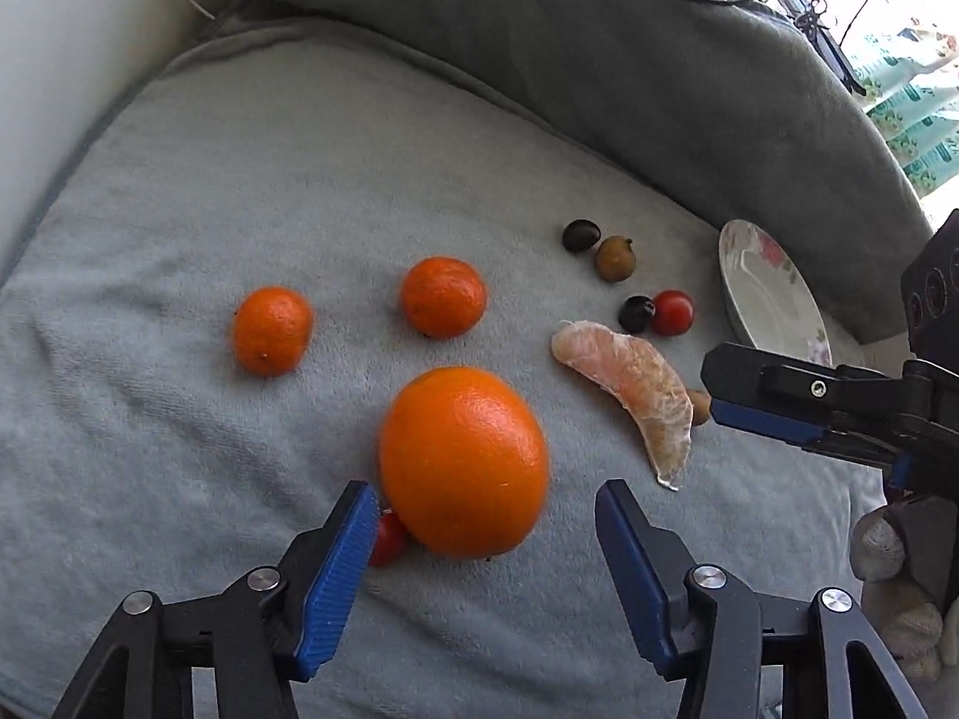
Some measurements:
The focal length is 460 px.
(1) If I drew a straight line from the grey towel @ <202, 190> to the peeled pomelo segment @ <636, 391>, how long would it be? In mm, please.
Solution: 260
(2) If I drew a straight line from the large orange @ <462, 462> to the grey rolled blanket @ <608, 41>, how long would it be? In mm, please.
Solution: 286
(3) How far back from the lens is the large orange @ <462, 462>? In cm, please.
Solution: 14.9
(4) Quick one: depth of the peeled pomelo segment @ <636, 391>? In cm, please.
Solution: 24.3
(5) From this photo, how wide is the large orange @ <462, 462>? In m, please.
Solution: 0.063
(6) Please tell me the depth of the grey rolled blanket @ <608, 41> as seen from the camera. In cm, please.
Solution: 24.5
